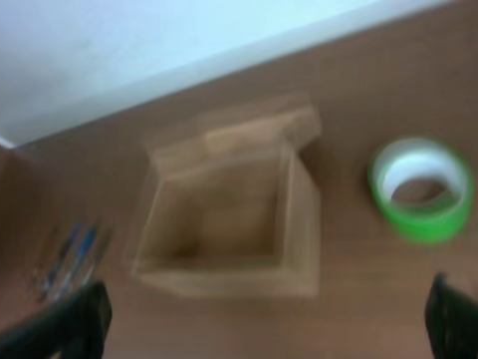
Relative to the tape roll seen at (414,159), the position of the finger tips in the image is lower.
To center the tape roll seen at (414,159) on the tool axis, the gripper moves 16.4 cm to the right and 6.1 cm down.
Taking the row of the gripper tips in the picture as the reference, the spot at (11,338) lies below it.
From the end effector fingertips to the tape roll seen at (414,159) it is 32.4 cm.
